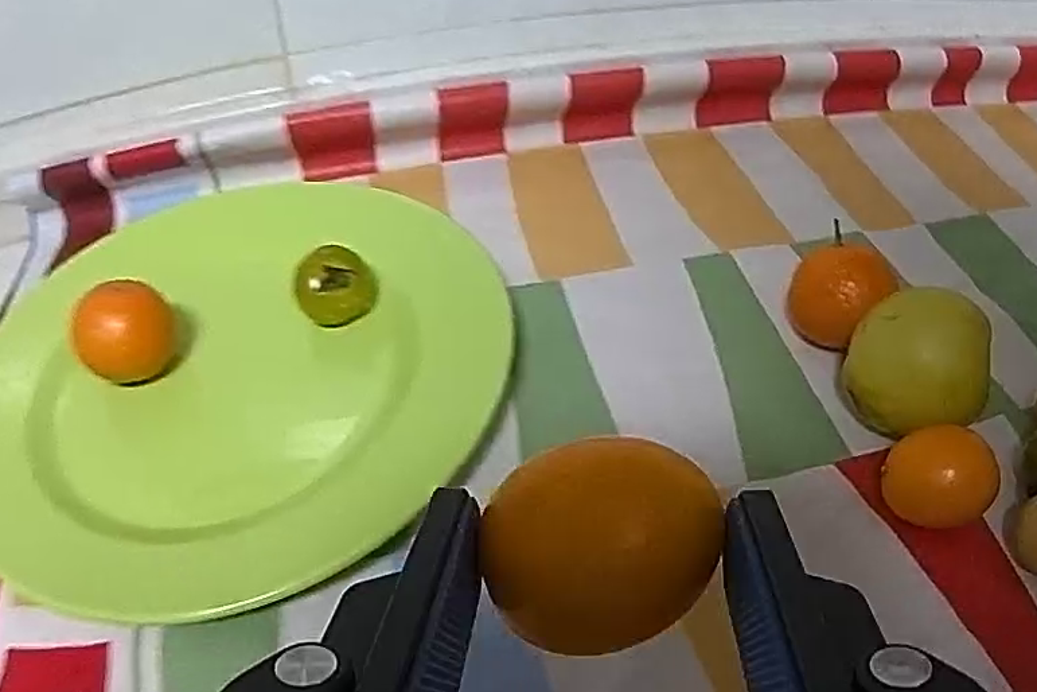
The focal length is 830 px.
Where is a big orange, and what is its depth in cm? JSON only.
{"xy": [601, 543], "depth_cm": 10.4}
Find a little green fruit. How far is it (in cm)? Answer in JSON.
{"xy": [336, 287], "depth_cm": 28.6}
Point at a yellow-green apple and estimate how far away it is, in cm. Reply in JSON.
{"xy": [917, 361], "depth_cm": 23.4}
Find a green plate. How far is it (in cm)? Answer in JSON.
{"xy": [209, 466], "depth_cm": 24.4}
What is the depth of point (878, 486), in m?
0.24
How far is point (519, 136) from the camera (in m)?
0.41
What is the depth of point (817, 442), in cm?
25.8
